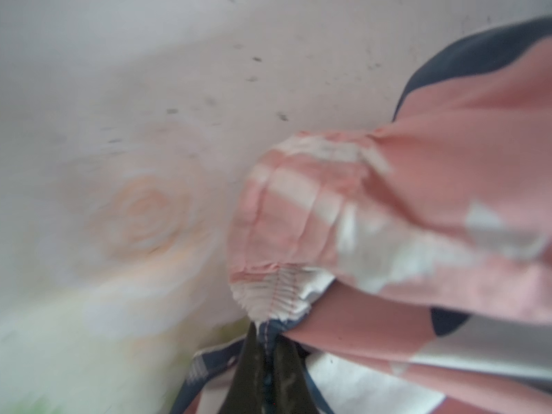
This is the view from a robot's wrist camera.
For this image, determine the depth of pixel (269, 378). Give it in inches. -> 2.9 in.
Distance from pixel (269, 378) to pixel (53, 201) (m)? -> 0.121 m.
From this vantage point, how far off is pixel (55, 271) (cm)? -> 11.2 cm.
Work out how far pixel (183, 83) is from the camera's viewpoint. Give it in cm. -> 11.8 cm.
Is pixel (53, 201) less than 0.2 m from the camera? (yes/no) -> Yes.
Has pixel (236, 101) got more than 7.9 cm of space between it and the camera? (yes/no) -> Yes.
